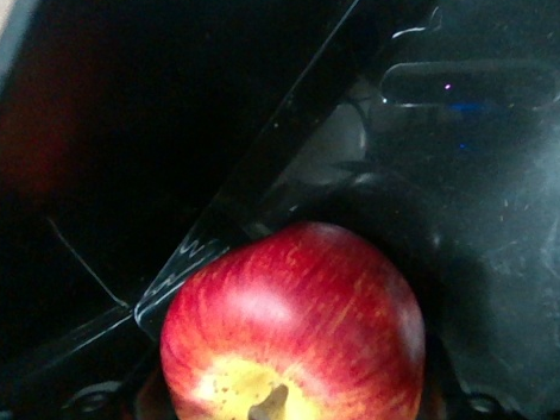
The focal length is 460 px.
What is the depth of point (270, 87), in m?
0.14
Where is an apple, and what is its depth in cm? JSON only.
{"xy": [294, 337], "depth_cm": 10.5}
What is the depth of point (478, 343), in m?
0.16
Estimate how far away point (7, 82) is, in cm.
6.8
